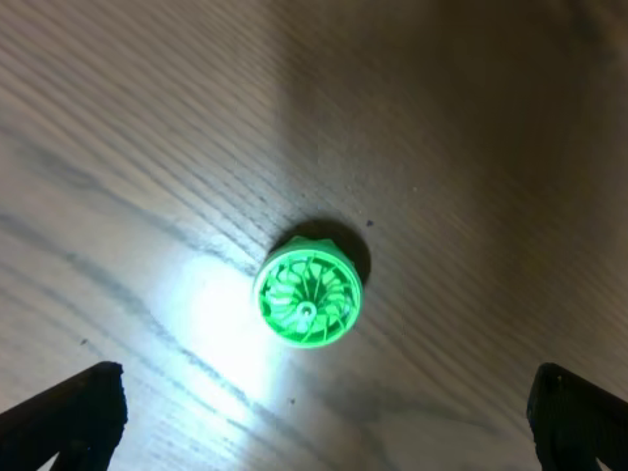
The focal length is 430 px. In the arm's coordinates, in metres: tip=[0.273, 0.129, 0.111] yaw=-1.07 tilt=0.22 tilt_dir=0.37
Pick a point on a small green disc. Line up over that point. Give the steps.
Small green disc: pixel (308, 283)
Where the gripper would land: (312, 257)
Error right in the picture ~ -0.002 m
Error up in the picture ~ -0.012 m
Picture right, in the arm's axes = (cos(yaw), sin(yaw)) = (cos(-1.07), sin(-1.07)) = (0.480, -0.877)
Picture up, in the arm's axes = (-sin(yaw), cos(yaw)) = (0.877, 0.480)
Move = error right * picture right + error up * picture up = -0.002 * (0.480, -0.877) + (-0.012) * (0.877, 0.480) = (-0.011, -0.004) m
Target = tip + move = (0.273, 0.129) + (-0.011, -0.004) = (0.262, 0.125) m
Length of the move = sqrt((-0.011)**2 + (-0.004)**2) = 0.012 m
Lined up already (within 0.02 m)? 0.012 < 0.02, so yes
